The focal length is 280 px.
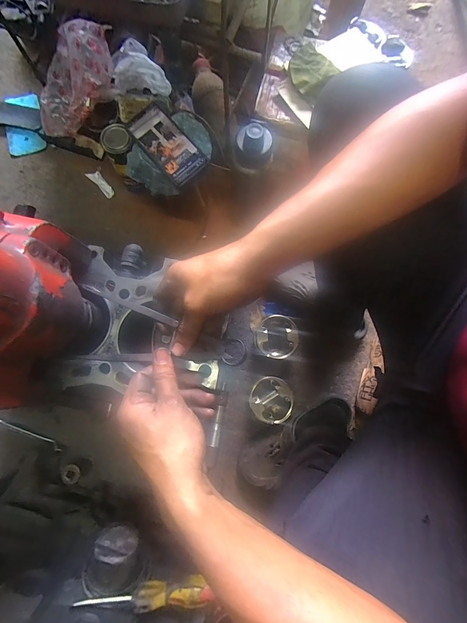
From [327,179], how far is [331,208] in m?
0.029

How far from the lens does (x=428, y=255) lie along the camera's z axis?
1.126ft

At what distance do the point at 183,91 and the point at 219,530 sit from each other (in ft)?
3.028

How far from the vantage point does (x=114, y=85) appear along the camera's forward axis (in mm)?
669

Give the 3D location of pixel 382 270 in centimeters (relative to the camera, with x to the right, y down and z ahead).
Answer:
(20.0, -5.5, 37.6)

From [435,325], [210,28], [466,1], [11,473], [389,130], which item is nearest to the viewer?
[389,130]

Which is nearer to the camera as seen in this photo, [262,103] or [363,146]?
[363,146]

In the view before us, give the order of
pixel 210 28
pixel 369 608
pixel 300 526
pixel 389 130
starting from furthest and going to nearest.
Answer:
pixel 210 28, pixel 300 526, pixel 389 130, pixel 369 608

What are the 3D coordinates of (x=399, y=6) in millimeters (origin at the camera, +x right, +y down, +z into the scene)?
(510, -940, 863)

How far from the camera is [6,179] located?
0.738 meters

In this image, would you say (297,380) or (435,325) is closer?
(435,325)

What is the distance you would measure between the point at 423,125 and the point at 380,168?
42 mm

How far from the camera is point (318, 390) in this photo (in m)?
0.650

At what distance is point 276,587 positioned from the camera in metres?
0.198

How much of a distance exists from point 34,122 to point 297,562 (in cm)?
106.2

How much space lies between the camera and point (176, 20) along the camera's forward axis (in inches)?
15.41

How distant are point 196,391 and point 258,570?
0.149 metres

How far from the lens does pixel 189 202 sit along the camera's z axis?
72.7cm

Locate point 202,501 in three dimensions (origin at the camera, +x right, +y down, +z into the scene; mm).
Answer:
(-24, 148, 217)

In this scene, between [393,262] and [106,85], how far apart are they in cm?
75.5

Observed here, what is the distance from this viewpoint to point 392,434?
1.099 ft

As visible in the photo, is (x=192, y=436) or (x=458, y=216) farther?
(x=458, y=216)

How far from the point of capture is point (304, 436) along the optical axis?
0.500 meters
